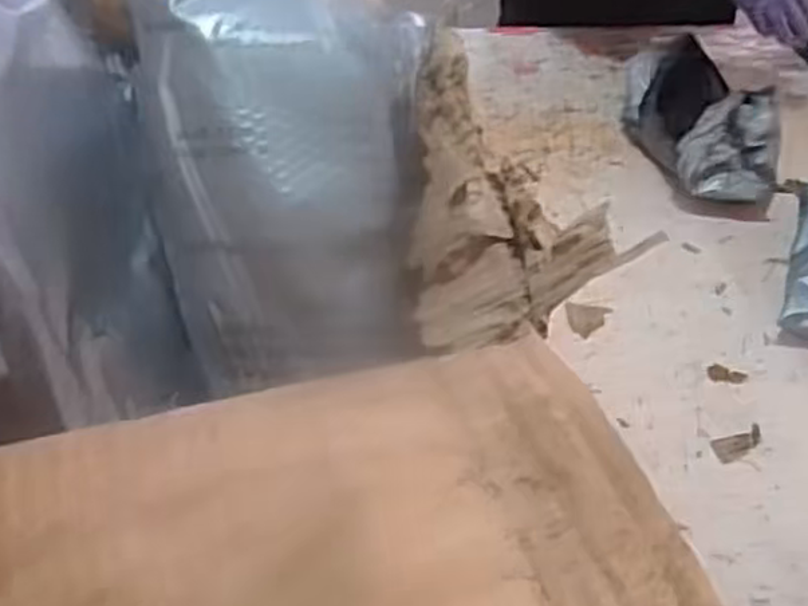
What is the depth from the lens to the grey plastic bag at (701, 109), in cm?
117.6
